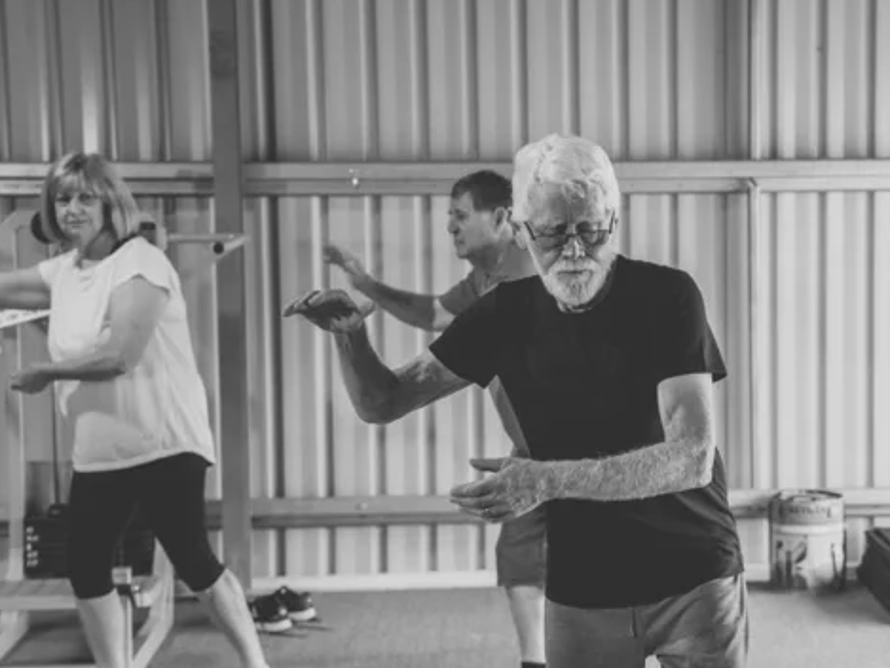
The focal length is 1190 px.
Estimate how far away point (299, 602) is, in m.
4.758
